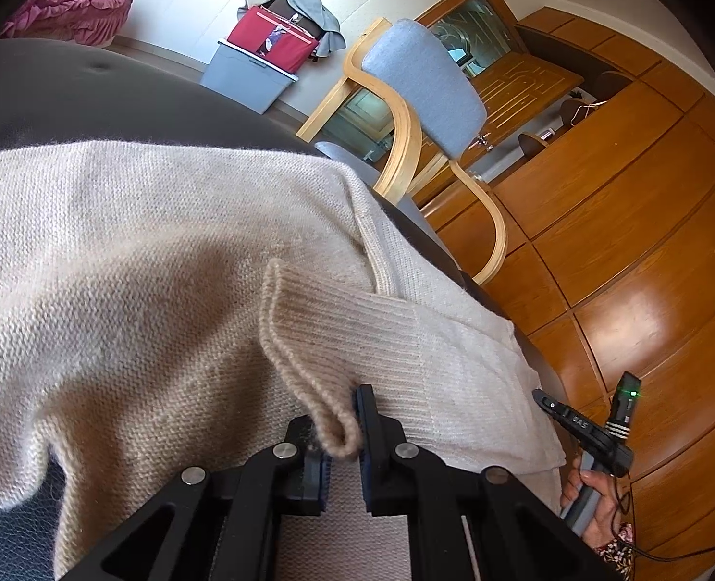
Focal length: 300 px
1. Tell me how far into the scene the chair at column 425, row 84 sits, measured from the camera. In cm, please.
60.7 centimeters
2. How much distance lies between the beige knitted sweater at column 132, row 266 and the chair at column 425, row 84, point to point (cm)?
78.5 centimeters
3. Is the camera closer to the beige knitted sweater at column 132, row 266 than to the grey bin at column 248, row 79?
yes
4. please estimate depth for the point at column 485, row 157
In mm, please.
1904 millimeters
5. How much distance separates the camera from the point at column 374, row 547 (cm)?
8.8 centimeters
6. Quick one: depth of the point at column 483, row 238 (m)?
1.382 meters
